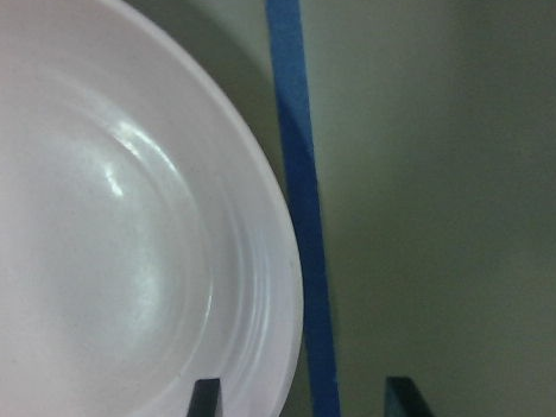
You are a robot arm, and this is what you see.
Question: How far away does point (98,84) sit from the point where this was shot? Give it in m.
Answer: 0.168 meters

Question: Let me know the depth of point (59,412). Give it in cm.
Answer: 20.8 centimeters

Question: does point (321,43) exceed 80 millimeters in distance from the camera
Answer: yes

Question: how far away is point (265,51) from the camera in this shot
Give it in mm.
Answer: 164 millimeters

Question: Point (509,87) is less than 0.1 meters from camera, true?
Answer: no

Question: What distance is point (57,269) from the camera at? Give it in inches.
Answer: 7.4 inches

